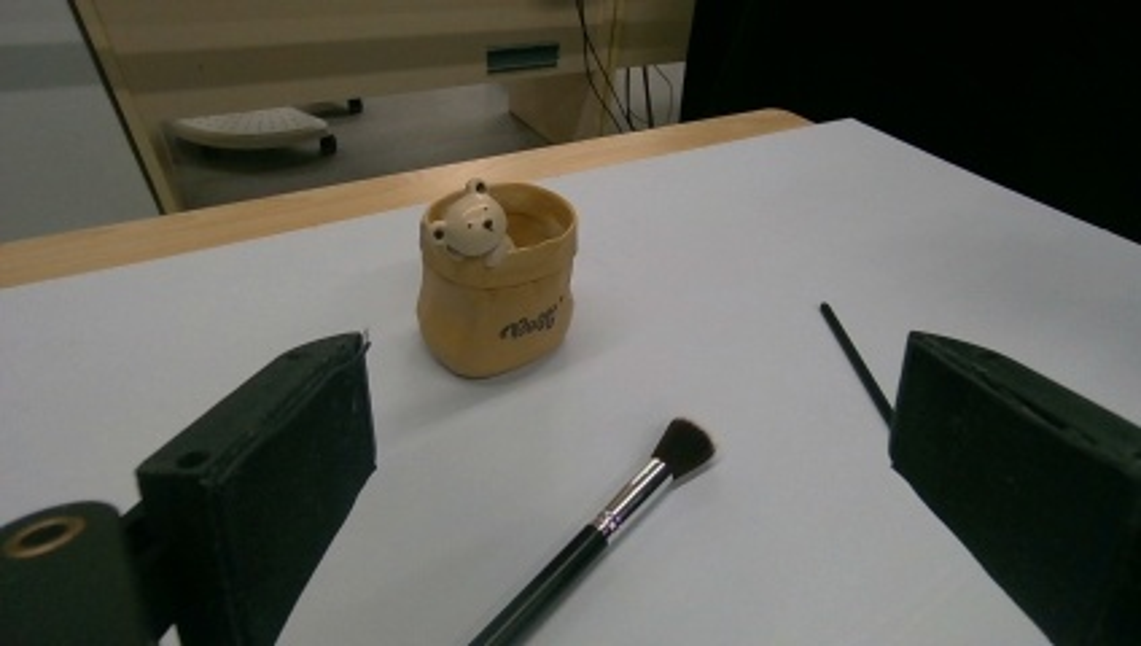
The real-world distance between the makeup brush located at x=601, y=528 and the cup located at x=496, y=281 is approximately 11.9 centimetres.
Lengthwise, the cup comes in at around 10.3 centimetres.
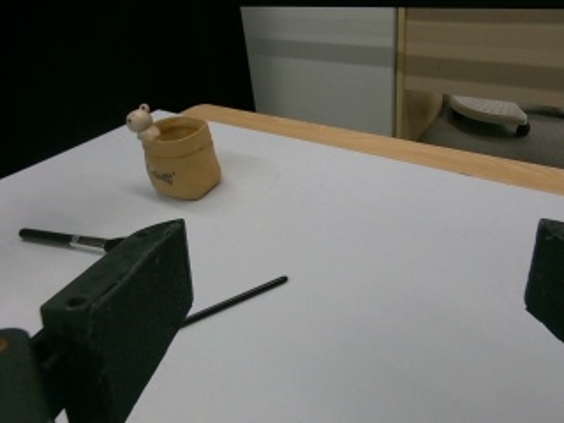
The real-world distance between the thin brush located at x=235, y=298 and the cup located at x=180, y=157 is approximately 18.3 centimetres.
